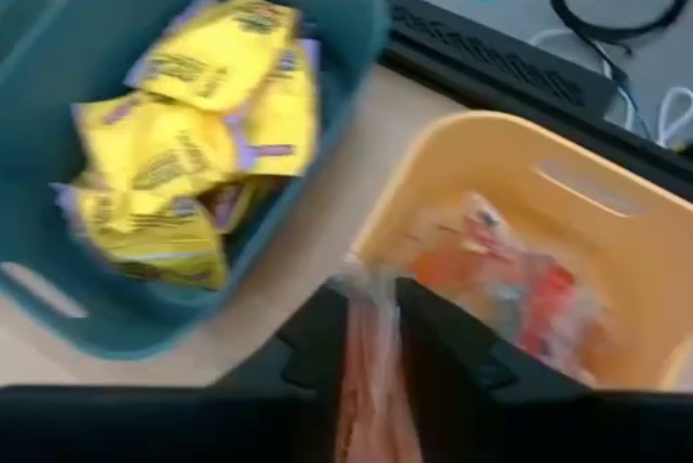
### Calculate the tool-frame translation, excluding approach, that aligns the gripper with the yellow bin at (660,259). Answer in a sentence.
It's 13.2 centimeters to the right and 3.0 centimeters down in the gripper's frame.

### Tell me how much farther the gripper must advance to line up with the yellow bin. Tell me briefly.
Approximately 7.9 centimeters.

